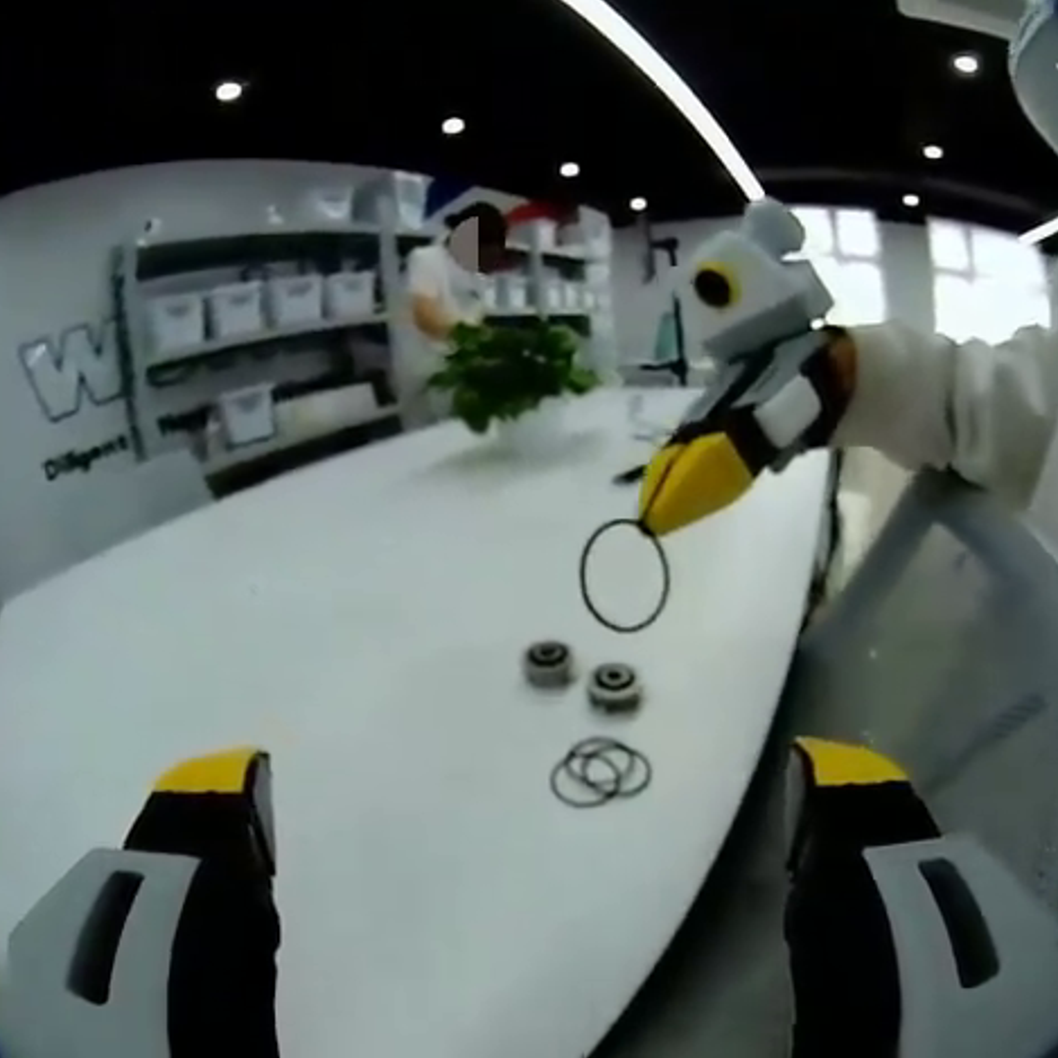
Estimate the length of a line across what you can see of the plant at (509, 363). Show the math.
Real span ≈ 29.7 cm
Endpoints: (443, 389), (578, 337)
Span in pixels = √((578 - 443)² + (389 - 337)²) = 145 px
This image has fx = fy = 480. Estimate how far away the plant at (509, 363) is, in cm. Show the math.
Depth = focal length · real span / span in pixels = 480 · 29.7 / 145 = 98.3 cm
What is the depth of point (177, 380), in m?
2.044
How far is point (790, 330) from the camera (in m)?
0.200
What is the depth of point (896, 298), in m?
3.479
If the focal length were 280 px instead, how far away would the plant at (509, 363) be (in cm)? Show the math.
Depth = focal length · real span / span in pixels = 280 · 29.7 / 145 = 57.4 cm
